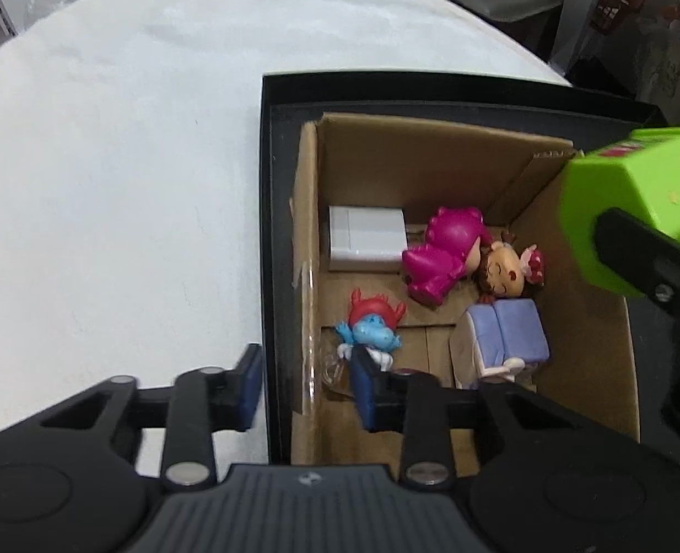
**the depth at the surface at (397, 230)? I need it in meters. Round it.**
0.24 meters

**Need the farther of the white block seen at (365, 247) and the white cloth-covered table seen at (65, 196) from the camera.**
the white cloth-covered table

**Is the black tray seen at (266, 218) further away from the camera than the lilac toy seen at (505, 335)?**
yes

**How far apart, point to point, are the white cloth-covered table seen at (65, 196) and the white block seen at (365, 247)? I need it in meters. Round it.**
0.24 meters

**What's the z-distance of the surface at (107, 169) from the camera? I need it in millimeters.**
282 millimeters

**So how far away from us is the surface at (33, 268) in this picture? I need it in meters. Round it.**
0.25 meters

